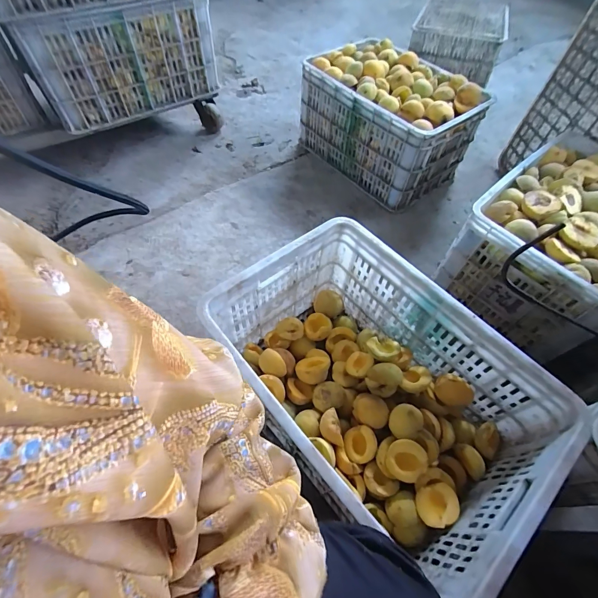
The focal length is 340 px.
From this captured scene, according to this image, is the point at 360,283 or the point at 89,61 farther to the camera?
the point at 89,61

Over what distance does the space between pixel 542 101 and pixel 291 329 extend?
1.134 meters

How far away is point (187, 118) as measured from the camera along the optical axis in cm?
140.0

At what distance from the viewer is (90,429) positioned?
0.332 feet

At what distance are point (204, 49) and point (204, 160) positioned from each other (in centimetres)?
33.9

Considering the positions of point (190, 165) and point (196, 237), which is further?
point (190, 165)

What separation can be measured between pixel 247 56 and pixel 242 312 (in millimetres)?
1770

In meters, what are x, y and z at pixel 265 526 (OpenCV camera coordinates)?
(-0.018, 0.120, 0.178)

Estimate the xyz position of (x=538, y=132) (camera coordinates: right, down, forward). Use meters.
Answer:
(0.804, -0.559, 1.130)

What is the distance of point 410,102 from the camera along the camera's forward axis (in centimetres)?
95.4

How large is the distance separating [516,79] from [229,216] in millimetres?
1819

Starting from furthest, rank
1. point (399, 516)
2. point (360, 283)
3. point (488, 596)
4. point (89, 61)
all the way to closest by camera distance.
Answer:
point (89, 61), point (360, 283), point (399, 516), point (488, 596)

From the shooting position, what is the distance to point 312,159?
49.60 inches

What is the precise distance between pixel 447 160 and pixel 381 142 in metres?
0.254

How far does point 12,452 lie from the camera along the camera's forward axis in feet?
0.257

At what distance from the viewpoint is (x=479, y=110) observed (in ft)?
3.250

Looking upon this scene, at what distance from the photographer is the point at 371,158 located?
3.492 feet

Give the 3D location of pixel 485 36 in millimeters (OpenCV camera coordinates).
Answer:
(719, -1015, 1299)

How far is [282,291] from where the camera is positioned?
0.714 meters

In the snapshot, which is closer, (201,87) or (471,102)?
(471,102)

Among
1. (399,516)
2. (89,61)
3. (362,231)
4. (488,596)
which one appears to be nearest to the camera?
(488,596)

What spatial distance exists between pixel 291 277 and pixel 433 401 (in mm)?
378

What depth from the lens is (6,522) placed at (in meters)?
0.081
